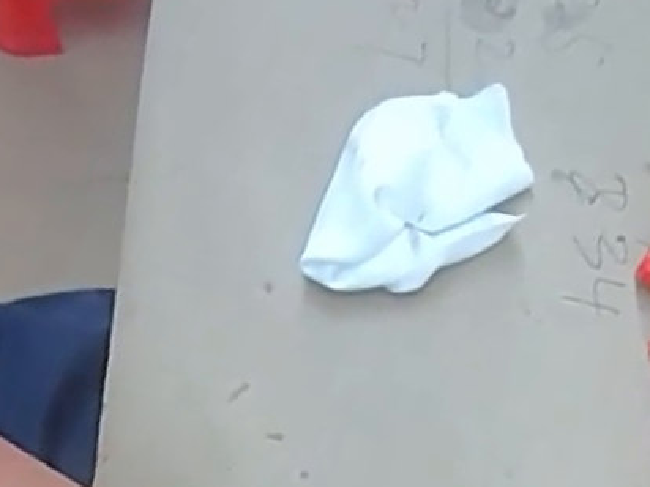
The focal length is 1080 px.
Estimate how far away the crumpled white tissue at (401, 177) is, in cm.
31.8
